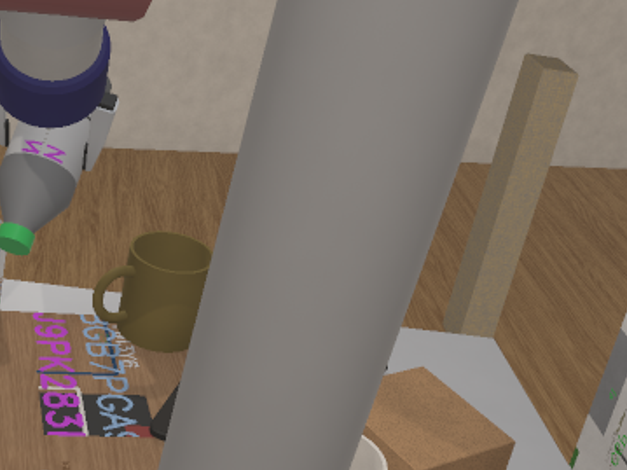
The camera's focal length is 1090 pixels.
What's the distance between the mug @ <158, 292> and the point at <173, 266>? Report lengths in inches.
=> 3.0 inches
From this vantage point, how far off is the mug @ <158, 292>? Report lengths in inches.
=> 38.5 inches
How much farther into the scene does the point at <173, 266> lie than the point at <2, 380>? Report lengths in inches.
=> 5.6 inches
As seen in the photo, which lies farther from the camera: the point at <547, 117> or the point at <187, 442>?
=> the point at <547, 117>
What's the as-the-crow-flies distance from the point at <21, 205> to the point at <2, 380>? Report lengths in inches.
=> 6.5 inches
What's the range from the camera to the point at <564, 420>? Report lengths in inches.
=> 112.8 inches
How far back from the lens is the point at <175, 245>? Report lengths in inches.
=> 41.0 inches
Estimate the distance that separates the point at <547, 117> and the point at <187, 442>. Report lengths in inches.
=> 96.2 inches
